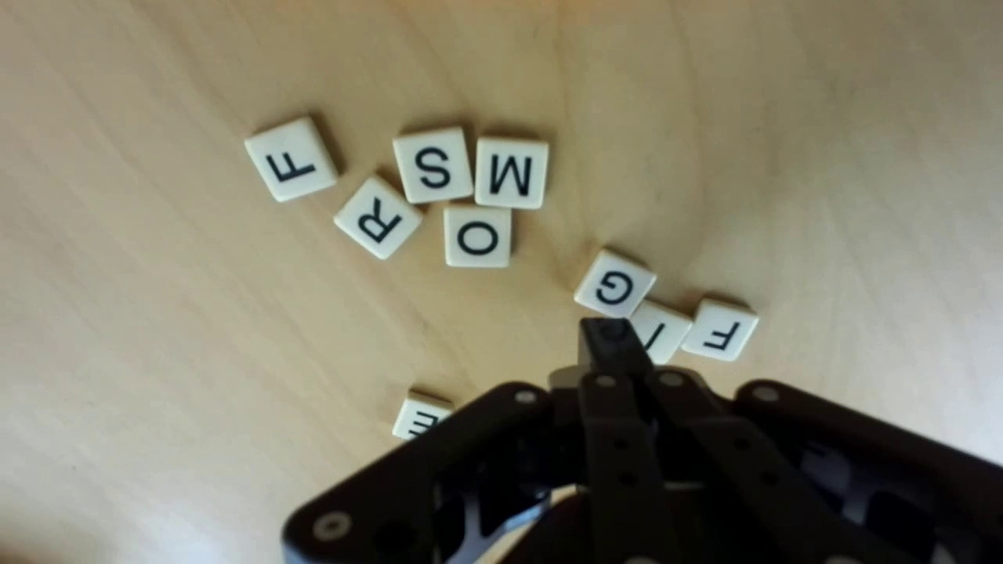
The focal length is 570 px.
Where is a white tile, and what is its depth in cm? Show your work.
Location: (287, 151)
Edges: (276, 128), (307, 194)
Size in the image = √((307 - 276)² + (194 - 128)²) = 73 px
Physical size ≈ 1.8 cm
Distance = focal length × physical size / size in the image = 570 × 1.8 / 73 = 14.1 cm
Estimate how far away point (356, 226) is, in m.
0.160
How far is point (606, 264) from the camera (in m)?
0.168
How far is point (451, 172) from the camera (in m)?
0.152
